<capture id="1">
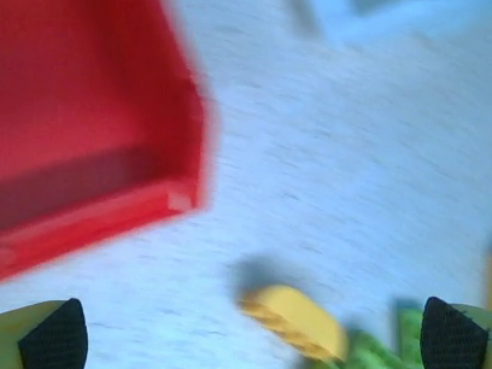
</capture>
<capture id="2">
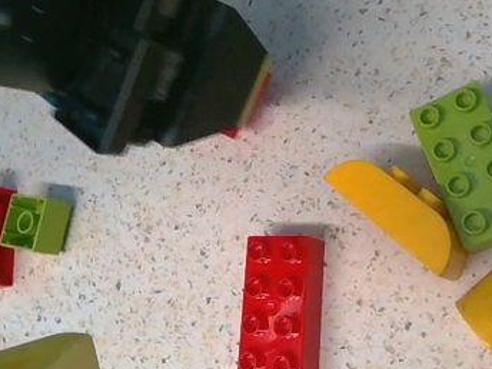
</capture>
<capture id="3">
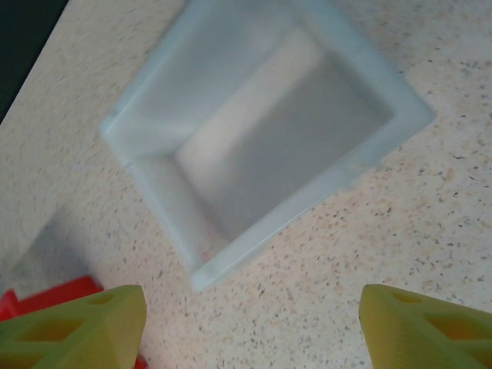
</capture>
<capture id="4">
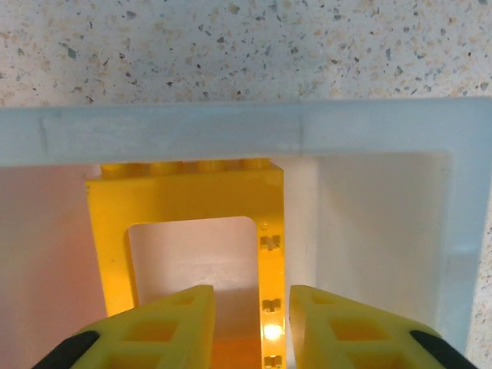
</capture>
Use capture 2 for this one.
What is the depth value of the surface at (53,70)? 19.1 centimetres
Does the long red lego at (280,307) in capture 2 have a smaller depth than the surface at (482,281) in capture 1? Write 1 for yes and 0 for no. 1
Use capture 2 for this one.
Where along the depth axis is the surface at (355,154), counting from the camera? 26.6 centimetres
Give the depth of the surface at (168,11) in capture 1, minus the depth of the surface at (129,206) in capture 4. 13.2 centimetres
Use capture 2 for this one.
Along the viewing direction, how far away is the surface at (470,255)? 23.0 centimetres
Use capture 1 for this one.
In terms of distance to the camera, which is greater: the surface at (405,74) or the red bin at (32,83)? The surface at (405,74)
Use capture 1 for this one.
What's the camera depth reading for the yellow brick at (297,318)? 28.1 centimetres
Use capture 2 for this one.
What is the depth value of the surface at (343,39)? 28.3 centimetres
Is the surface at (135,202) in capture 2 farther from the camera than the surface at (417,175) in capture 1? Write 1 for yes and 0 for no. 0
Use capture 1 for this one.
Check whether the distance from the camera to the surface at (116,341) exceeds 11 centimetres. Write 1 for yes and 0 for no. 1
